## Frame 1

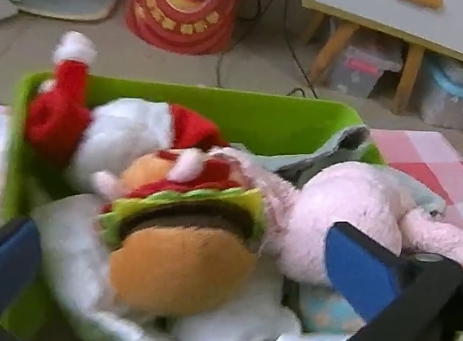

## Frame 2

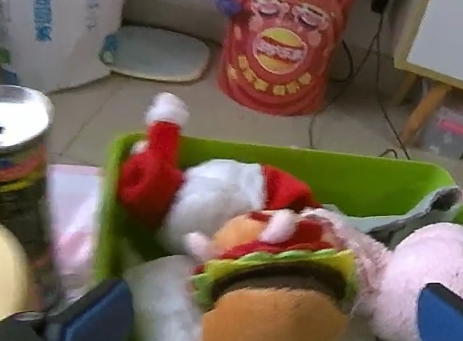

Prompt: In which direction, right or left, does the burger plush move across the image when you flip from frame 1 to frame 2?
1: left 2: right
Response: 2

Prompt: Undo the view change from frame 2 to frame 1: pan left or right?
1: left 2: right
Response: 1

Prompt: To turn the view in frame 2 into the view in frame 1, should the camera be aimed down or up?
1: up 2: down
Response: 2

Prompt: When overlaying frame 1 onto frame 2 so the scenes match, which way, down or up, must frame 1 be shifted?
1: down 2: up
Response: 1

